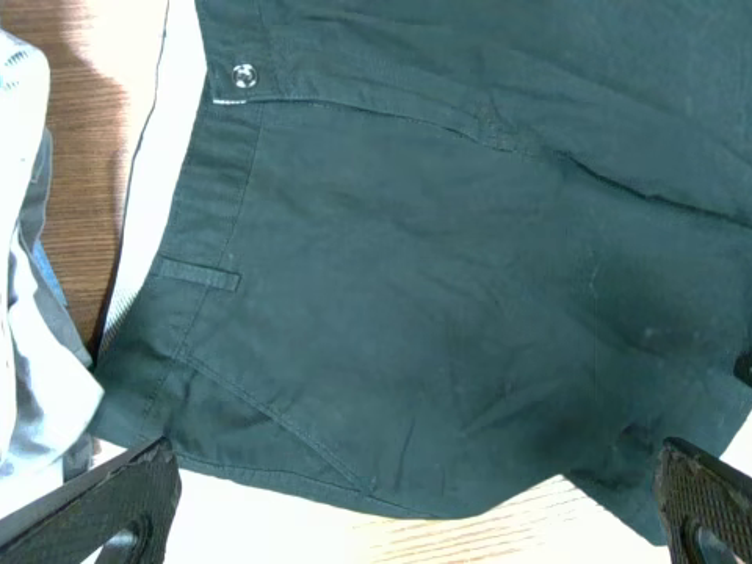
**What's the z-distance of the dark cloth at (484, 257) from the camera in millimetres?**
355

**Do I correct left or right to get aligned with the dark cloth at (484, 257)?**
right

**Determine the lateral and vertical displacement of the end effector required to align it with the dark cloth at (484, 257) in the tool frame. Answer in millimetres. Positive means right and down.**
(45, 68)

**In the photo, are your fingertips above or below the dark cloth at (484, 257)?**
below

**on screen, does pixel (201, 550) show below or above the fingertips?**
below

